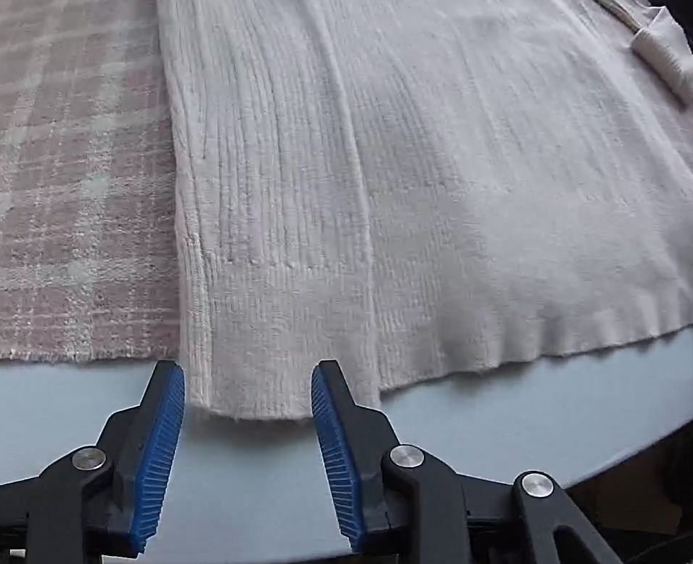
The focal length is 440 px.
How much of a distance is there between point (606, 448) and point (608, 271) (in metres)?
0.083

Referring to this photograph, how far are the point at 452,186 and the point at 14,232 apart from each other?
0.186m

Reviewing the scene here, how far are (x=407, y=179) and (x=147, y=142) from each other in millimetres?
110

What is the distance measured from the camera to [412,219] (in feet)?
0.577

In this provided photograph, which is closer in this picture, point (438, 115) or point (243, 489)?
point (243, 489)

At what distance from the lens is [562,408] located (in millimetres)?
166

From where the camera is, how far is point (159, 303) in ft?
0.473

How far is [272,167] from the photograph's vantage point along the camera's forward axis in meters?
0.165

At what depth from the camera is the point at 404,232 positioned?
173mm

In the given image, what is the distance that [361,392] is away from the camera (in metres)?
0.147

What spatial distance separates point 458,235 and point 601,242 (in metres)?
0.088

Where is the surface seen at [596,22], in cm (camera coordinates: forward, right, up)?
(29.0, 22.9, 20.9)

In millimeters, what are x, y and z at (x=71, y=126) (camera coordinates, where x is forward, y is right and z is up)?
(162, -120, 70)

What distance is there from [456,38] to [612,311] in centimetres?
17.2

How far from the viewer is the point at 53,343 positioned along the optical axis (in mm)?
130

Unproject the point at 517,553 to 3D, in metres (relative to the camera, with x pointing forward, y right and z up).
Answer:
(0.063, 0.033, -0.047)

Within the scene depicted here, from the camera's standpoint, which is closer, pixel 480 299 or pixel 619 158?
pixel 480 299

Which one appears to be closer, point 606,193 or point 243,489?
point 243,489

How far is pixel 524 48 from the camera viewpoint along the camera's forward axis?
0.801 ft

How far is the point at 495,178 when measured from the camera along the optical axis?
196mm

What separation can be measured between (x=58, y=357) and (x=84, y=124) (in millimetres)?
105
